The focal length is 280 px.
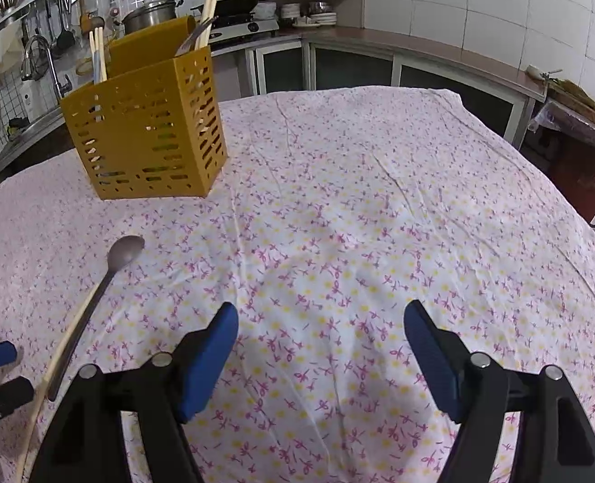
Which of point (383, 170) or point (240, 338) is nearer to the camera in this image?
point (240, 338)

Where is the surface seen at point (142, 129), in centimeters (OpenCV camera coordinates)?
(-13.8, -9.6, 20.4)

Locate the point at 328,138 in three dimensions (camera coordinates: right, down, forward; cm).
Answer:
(3.5, -11.9, 30.6)

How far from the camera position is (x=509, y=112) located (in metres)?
0.65

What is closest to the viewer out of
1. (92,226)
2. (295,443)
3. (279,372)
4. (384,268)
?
(295,443)

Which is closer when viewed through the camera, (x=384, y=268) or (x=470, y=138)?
(x=384, y=268)

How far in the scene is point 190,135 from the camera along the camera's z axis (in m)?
0.21

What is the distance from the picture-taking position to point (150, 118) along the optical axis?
196mm

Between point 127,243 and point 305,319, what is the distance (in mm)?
168

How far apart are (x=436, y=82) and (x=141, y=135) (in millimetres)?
1011

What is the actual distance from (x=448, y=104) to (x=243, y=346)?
1.520 ft

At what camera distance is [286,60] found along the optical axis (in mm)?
1154

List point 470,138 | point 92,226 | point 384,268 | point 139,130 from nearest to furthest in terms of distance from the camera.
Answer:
1. point 384,268
2. point 139,130
3. point 92,226
4. point 470,138

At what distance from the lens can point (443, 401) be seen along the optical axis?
0.07 m

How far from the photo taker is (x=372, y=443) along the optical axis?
11.1cm

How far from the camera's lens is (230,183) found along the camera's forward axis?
0.855 feet

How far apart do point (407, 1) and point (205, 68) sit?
160.6 cm

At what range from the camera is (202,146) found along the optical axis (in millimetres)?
238

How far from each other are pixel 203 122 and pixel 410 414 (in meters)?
0.27

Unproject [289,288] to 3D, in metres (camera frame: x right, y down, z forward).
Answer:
(-0.005, 0.031, 0.179)

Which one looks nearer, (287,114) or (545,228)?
(545,228)

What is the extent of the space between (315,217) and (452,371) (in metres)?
0.17

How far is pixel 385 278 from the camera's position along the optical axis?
0.18 meters
